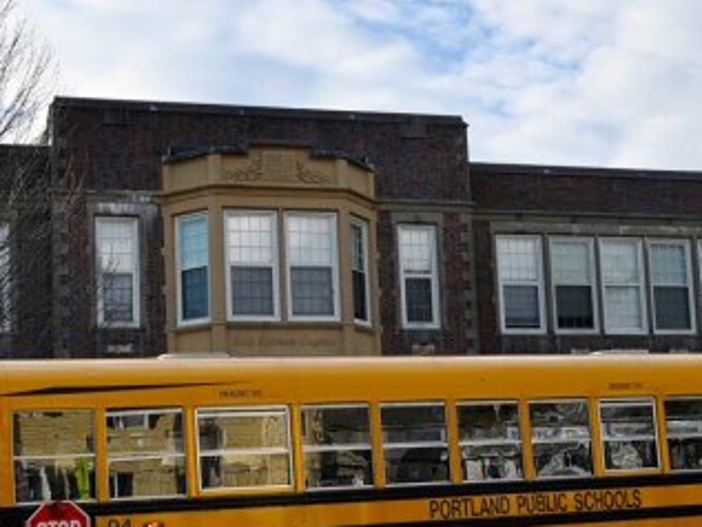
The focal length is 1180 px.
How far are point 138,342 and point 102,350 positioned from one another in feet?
2.47

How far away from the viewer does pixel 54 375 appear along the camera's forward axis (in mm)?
8771

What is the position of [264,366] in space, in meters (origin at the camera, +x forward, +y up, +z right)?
(9.49, -0.84, -0.70)

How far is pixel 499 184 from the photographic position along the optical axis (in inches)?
1066

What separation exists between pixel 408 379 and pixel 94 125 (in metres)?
14.4

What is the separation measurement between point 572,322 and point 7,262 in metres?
15.0

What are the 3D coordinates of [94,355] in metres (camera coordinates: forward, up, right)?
(21.67, -1.71, -4.81)

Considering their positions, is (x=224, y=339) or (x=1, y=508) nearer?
(x=1, y=508)

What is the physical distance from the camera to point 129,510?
342 inches

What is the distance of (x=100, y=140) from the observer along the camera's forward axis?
22.7 m

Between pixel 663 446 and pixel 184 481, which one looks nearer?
pixel 184 481

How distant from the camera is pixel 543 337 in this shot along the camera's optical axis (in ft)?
87.7

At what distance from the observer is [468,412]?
1009cm

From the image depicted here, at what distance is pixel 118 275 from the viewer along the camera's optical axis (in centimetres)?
2239

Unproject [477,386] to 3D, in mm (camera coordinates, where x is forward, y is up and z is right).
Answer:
(10146, -1061, 1078)

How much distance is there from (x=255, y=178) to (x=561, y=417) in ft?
42.1

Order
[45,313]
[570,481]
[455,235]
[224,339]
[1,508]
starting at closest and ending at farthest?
[1,508] → [570,481] → [45,313] → [224,339] → [455,235]

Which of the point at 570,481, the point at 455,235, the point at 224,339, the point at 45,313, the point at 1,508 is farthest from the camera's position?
the point at 455,235

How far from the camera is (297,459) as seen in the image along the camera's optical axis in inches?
368

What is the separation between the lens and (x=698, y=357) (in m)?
11.3

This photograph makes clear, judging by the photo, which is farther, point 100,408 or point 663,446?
point 663,446

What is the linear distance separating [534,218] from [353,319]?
6405mm

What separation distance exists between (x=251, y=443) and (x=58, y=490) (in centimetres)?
158
